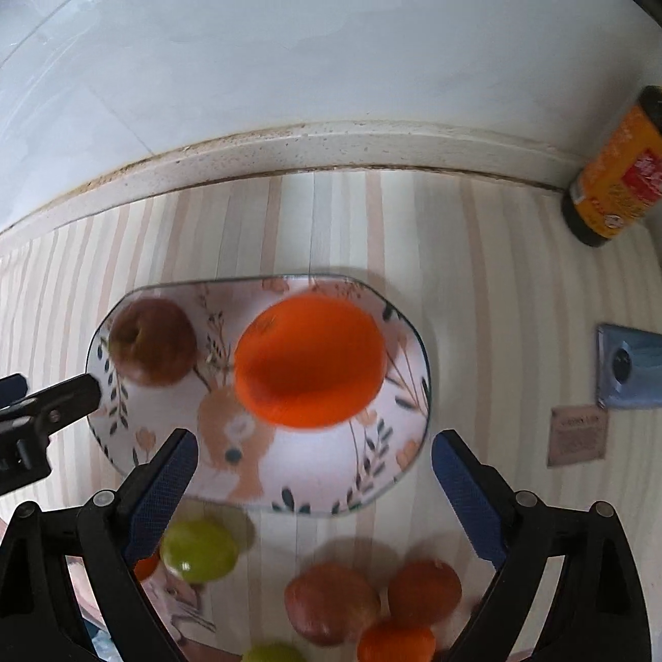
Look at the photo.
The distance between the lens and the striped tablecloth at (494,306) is 8 in.
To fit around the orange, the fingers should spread 3 in.
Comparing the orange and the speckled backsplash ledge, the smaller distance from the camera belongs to the orange.
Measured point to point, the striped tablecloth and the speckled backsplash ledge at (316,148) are 7 in apart.
